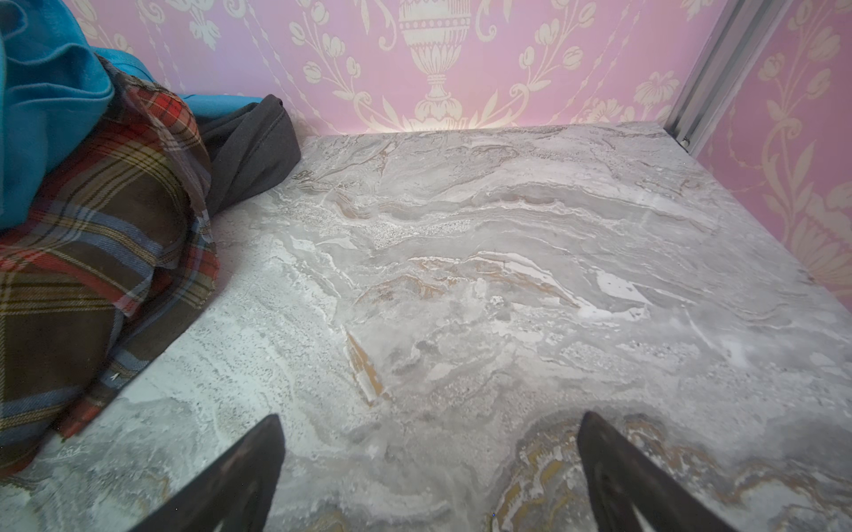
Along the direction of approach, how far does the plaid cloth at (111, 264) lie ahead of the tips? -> about 10.1cm
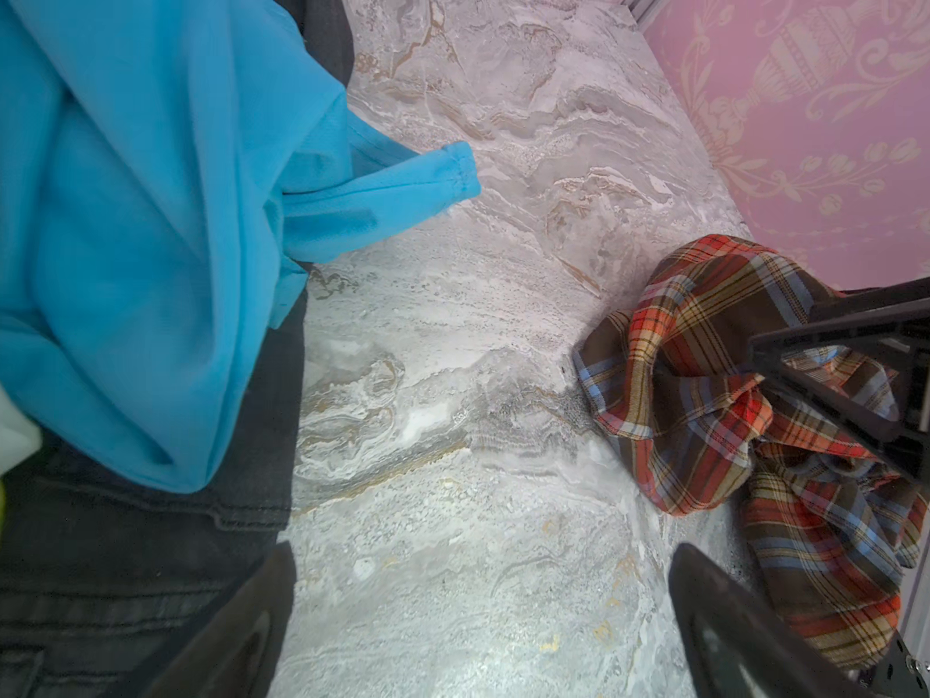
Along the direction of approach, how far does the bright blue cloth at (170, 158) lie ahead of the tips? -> about 5.2cm
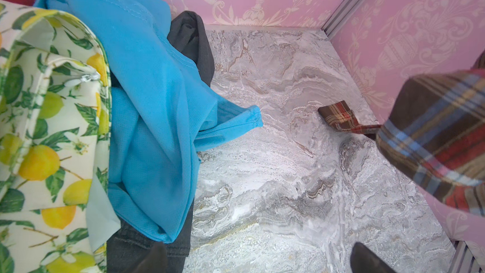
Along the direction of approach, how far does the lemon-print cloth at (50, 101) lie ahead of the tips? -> about 8.0cm
